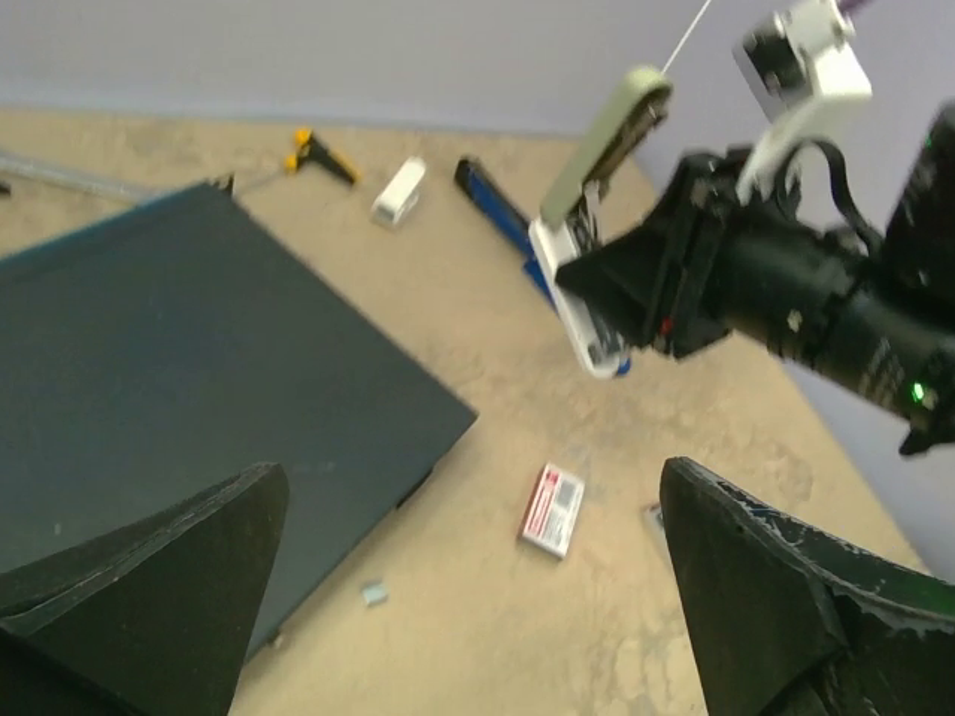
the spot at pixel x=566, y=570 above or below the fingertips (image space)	Below
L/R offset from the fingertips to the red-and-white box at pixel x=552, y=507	4.3 cm right
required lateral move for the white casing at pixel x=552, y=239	Right
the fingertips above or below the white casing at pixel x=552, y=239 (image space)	Below
